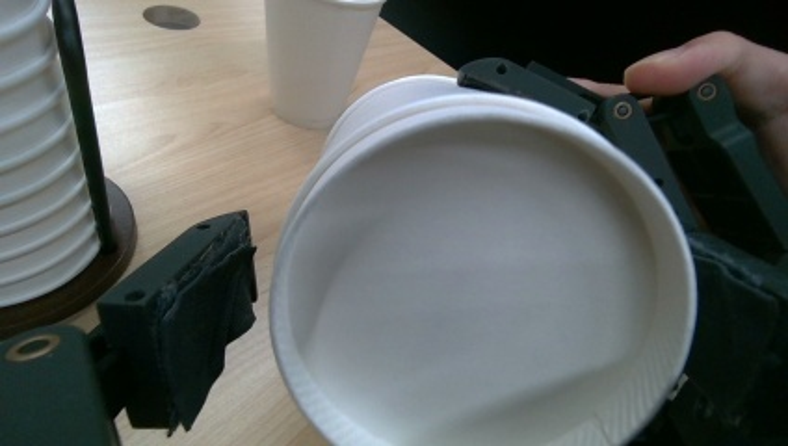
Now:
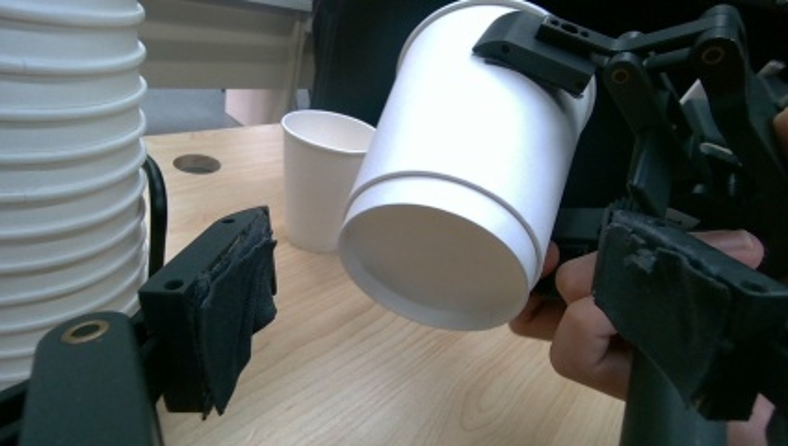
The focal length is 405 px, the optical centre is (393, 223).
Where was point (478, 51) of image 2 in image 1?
out of view
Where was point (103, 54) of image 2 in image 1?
out of view
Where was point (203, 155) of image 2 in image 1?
[179, 7]
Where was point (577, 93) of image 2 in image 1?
moved
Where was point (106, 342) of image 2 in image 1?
on the gripper
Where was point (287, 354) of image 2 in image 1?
[266, 235]
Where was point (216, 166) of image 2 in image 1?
[195, 22]
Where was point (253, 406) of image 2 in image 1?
hidden
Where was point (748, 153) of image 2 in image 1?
moved
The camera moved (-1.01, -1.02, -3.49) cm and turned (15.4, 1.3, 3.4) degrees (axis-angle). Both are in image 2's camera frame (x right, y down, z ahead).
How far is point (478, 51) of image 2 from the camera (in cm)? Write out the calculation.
Same point in image 1: out of view, so can't triangulate
Depth by eye: about 13.4 cm
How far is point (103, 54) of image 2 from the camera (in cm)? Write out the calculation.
Same point in image 1: out of view, so can't triangulate
Depth by eye: about 13.1 cm
